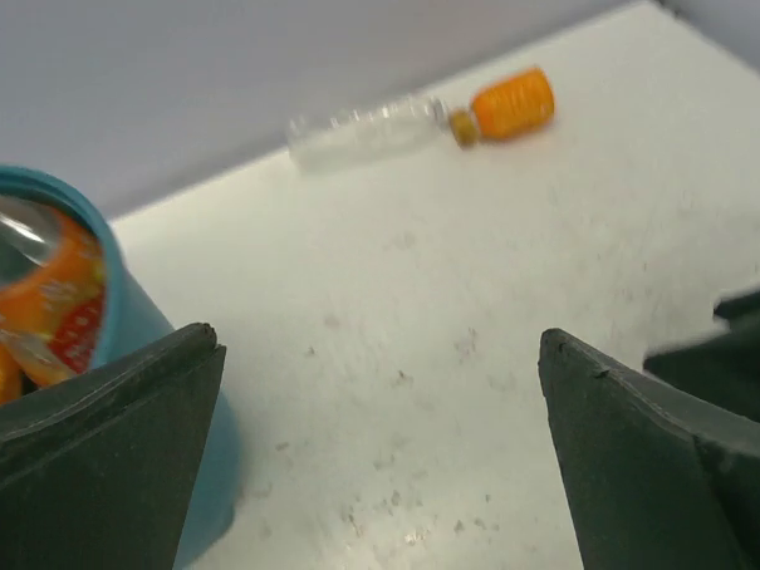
**Question:** If the hand sits mid-frame, which side of it, left or right, has less room to spare because of the orange bottle at 510,106?
[A] right
[B] left
**Answer:** [A]

**Question:** Which vertical edge of the picture, left or right, is nearest to the orange bottle at 510,106?
[A] right
[B] left
**Answer:** [A]

